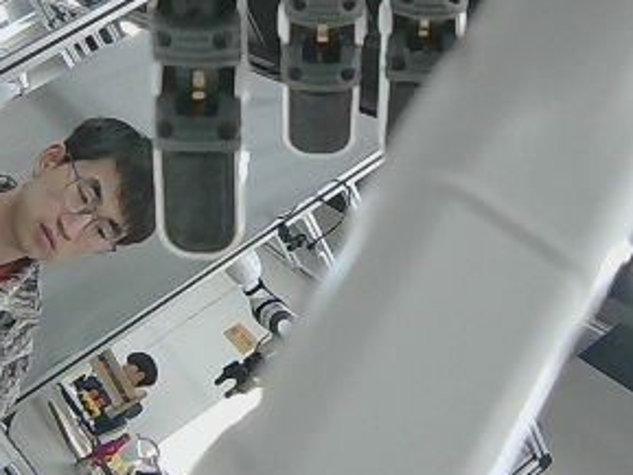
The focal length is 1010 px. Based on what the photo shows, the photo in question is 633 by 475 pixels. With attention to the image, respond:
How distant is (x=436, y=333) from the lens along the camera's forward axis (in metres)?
0.072

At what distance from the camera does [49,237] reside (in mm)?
1469

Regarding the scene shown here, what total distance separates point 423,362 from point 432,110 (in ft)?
0.060

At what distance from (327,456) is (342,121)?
0.517ft

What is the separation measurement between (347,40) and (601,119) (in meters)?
0.137

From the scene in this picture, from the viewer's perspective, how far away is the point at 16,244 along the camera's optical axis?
59.45 inches

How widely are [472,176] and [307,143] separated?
16.0cm

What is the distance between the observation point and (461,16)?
7.48 inches

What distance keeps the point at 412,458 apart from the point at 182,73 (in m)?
0.119

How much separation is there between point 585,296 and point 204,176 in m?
0.127

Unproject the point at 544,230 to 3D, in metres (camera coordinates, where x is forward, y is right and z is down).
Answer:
(0.072, 0.016, 0.000)

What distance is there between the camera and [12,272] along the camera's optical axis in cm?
158.5

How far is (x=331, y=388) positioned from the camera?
0.072 meters

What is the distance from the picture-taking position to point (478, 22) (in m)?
0.076

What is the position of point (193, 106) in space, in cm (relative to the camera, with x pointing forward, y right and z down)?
(18.3, -2.2, -2.4)

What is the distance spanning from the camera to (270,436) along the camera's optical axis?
74 mm

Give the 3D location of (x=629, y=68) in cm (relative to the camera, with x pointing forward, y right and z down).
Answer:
(7.1, 2.2, -1.2)

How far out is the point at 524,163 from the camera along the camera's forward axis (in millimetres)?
71
